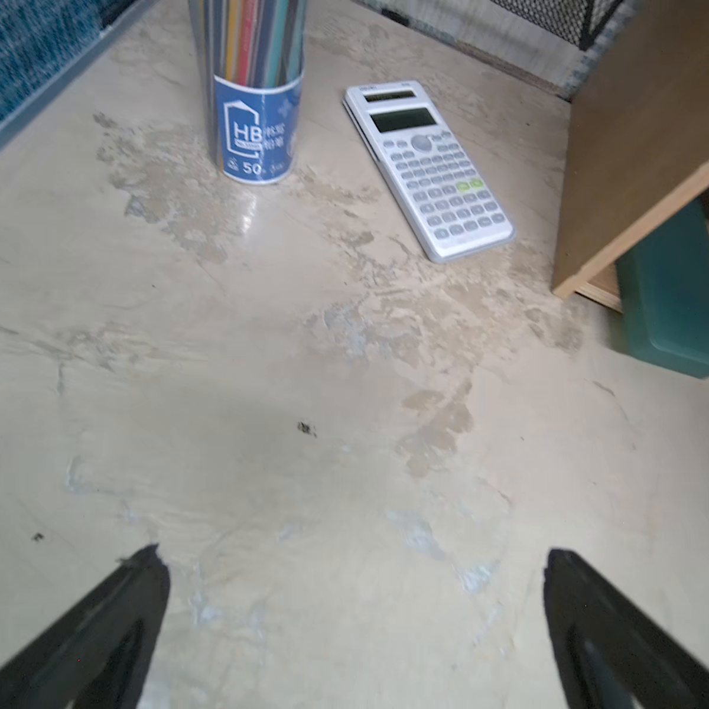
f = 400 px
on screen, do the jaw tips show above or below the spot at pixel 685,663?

above

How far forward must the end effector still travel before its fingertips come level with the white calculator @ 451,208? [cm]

25 centimeters

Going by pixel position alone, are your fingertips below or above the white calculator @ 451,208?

below

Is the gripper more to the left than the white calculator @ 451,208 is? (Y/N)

Y

